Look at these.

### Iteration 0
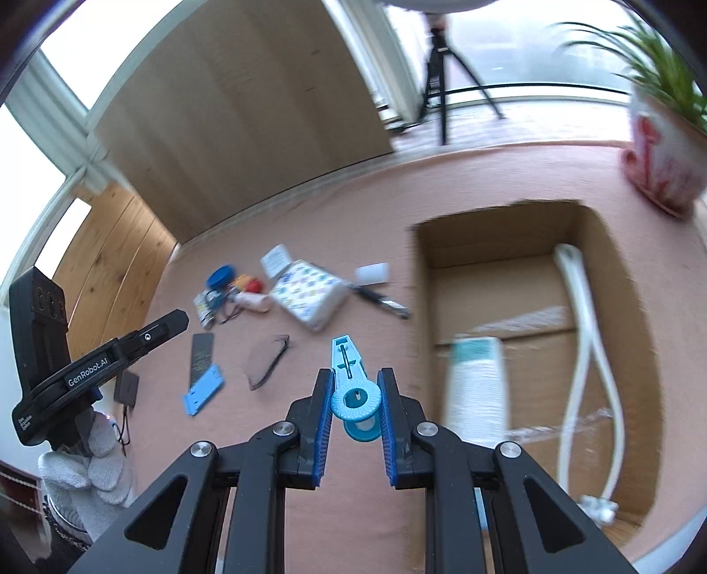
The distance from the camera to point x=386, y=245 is 295 mm.
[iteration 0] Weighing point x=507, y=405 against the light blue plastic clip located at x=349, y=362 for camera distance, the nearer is the light blue plastic clip located at x=349, y=362.
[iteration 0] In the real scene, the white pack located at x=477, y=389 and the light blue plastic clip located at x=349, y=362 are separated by 103 mm, point to point.

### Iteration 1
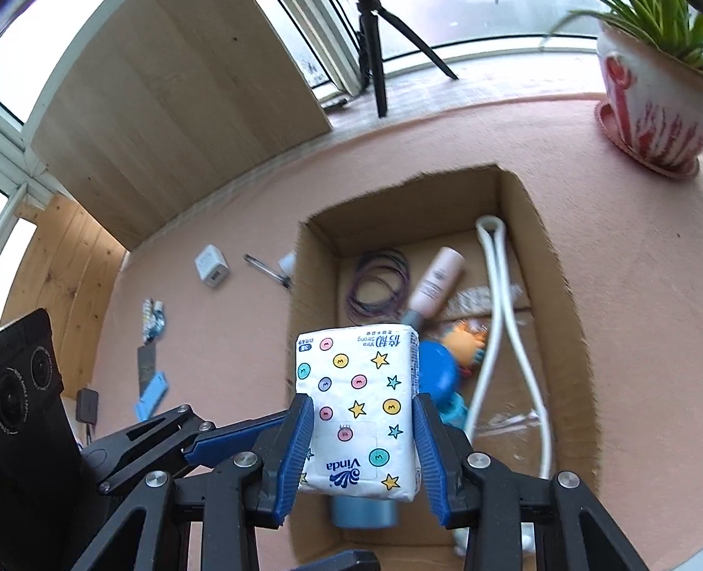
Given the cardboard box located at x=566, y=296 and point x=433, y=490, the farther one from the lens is the cardboard box located at x=566, y=296.

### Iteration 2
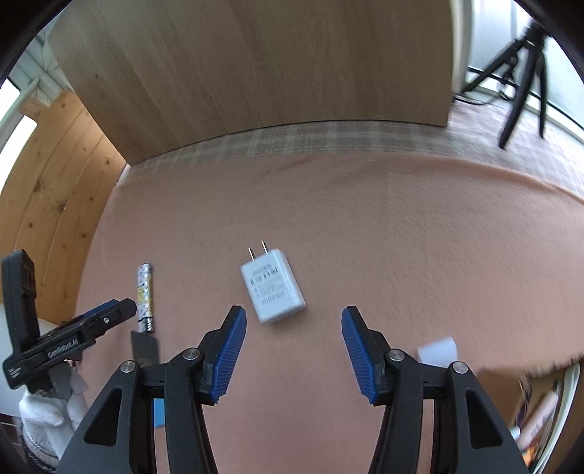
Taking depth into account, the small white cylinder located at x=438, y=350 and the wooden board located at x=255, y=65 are 300 mm apart.
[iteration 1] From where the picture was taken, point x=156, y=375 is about 326 mm away.
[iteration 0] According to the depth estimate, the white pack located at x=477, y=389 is 164 mm from the camera.
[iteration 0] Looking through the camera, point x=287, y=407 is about 249 mm away.
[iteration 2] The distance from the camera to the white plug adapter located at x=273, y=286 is 149 mm.
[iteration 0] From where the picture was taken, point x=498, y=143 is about 312 mm away.
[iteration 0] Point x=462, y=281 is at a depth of 231 mm.
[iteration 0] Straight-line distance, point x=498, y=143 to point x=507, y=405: 363 mm.
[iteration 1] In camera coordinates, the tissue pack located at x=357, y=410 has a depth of 102 mm.
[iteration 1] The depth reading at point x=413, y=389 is 103 mm.
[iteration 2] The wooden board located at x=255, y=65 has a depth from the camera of 175 mm.
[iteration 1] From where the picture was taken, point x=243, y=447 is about 109 mm away.
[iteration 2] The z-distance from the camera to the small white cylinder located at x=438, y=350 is 115 mm.
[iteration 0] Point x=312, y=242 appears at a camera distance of 347 mm.
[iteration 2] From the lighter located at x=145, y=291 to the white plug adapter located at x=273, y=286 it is 152 mm.
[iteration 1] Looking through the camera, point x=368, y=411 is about 101 mm away.
